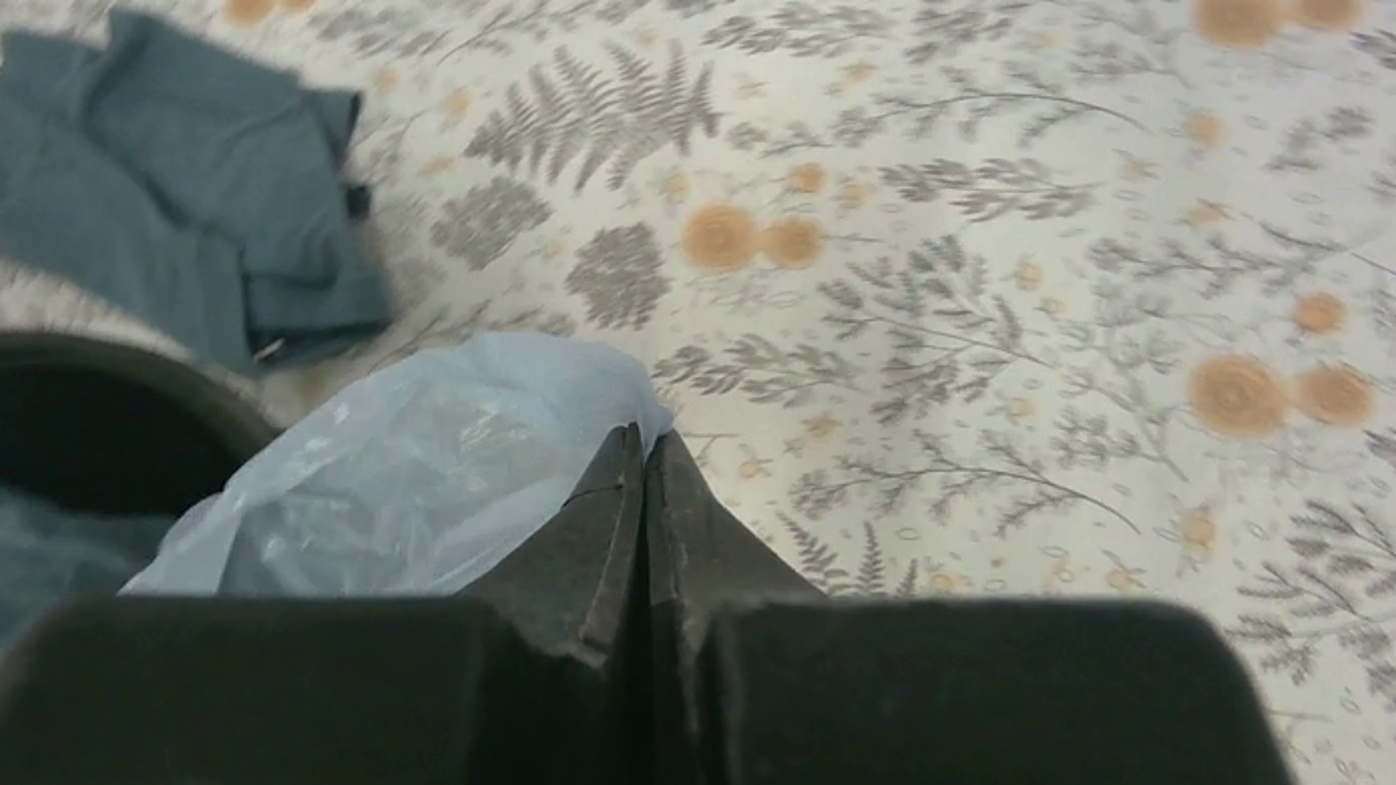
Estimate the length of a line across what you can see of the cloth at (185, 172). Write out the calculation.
True size ≈ 18.6 cm
Edge pixels: (132, 314), (230, 53)
Apparent size = √((230 − 132)² + (314 − 53)²) = 279 px
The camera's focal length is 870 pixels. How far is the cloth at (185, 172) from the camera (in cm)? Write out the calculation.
Depth = focal length × true size / apparent size = 870 × 18.6 / 279 = 58.0 cm
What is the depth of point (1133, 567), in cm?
39.5
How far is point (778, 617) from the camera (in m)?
0.033
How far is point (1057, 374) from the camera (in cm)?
42.3
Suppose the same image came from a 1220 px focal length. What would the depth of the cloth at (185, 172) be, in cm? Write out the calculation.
Depth = focal length × true size / apparent size = 1220 × 18.6 / 279 = 81.3 cm
